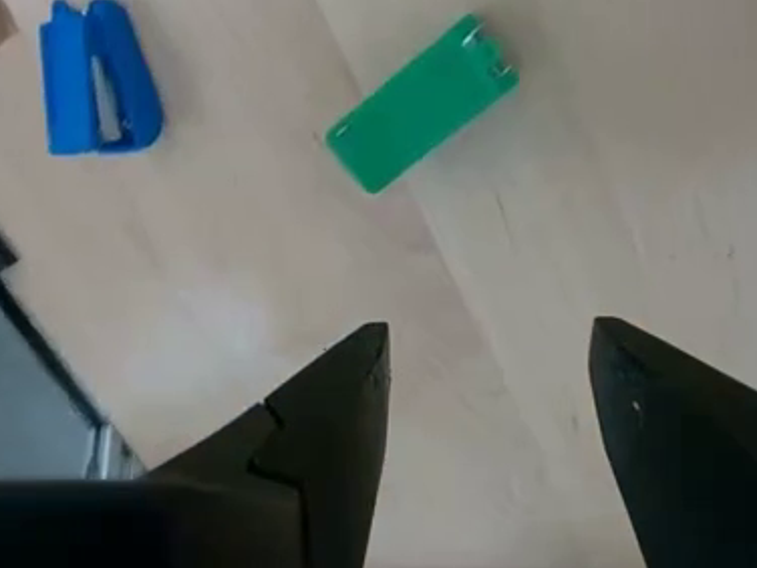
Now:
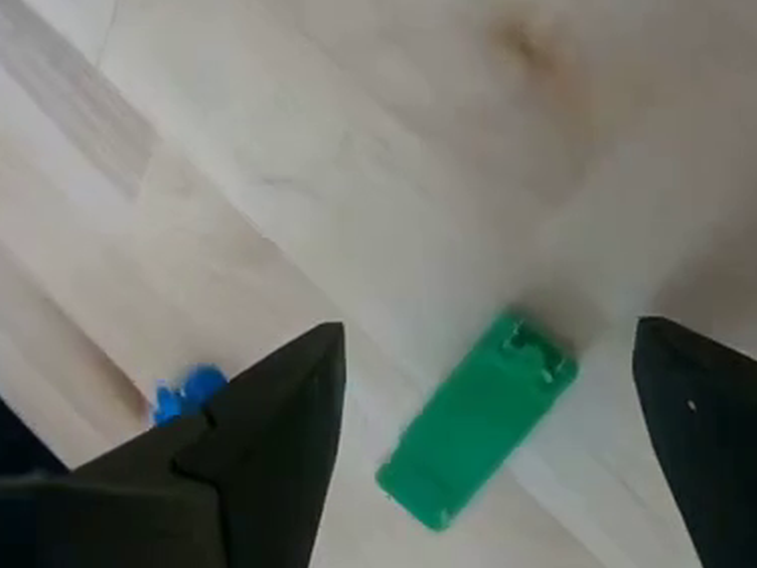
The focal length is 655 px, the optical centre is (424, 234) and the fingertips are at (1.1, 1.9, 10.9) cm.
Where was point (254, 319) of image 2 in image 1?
out of view
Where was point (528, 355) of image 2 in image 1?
[483, 48]
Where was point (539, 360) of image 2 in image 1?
[491, 55]
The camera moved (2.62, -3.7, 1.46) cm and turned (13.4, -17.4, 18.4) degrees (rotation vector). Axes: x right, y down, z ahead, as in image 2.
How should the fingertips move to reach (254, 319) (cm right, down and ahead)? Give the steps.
Match in image 1: out of view, so can't triangulate
Depth by eye ≈ 17.0 cm
Right of the camera = (x − centre x) × depth / focal length = (254 − 424) × 17.0 / 655 = -4.4 cm
Down from the camera = (y − centre y) × depth / focal length = (319 − 234) × 17.0 / 655 = 2.2 cm
From the fingertips = (right, down, depth) − fingertips = (-4.4, 2.2, 17.0) − (1.1, 1.9, 10.9) = (-5.5, 0.3, 6.1) cm
Between the fingers? no
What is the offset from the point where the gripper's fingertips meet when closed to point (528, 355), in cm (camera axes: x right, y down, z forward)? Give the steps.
Match in image 1: (483, 48)
Lens distortion: small
Without the rotation = (483, 48) rotated by (-13.4, 17.4, -18.4) degrees = (645, 156)
Shift in y = 156 − 355 = -199 px
Pixels from centre = 156 − 234 = -78 px
Depth = (focal length × move down − pixels from centre × move ahead) / shift = (655 × (-3.7) − (-78) × 1.46) / (-199) = (-2423.5 − (-113.88)) / (-199) = -2309.62 / (-199) = 11.6 cm
Right of the camera = (x − centre x) × depth / focal length = (528 − 424) × 11.6 / 655 = 1.8 cm
Down from the camera = (y − centre y) × depth / focal length = (355 − 234) × 11.6 / 655 = 2.1 cm
From the fingertips = (right, down, depth) − fingertips = (1.8, 2.1, 11.6) − (1.1, 1.9, 10.9) = (0.7, 0.2, 0.7) cm
Between the fingers? maybe
